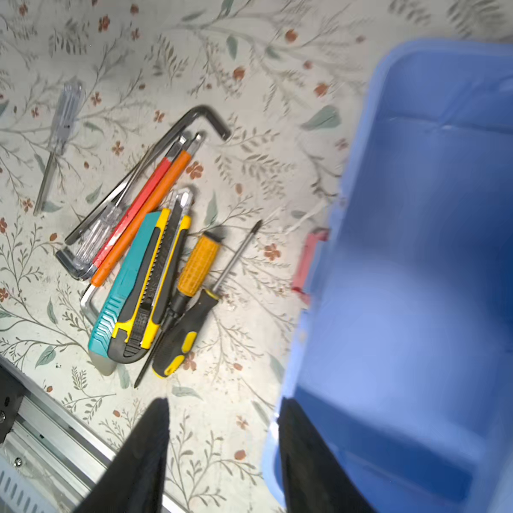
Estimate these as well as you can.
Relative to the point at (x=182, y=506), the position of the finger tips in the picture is higher.
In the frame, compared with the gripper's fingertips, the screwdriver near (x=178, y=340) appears higher.
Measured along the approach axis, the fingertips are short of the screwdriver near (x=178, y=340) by 130 millimetres.
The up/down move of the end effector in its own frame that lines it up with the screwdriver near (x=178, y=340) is 92 millimetres down.
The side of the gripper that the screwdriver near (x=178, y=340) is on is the left.
